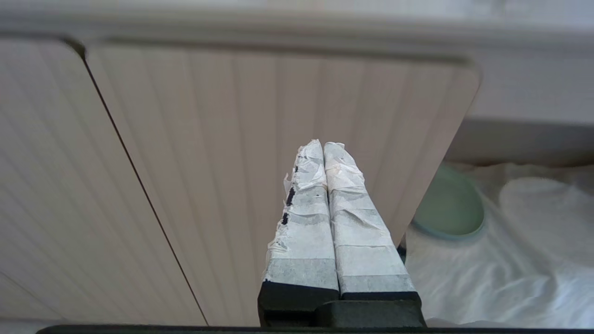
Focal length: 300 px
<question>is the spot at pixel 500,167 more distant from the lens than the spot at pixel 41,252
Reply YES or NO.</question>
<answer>YES</answer>
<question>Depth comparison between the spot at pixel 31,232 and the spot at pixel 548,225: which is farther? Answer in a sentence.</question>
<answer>Measured from the camera, the farther of the spot at pixel 31,232 and the spot at pixel 548,225 is the spot at pixel 548,225.</answer>
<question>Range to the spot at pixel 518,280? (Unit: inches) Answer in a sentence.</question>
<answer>Relative to the camera, the spot at pixel 518,280 sits at a depth of 24.0 inches.</answer>
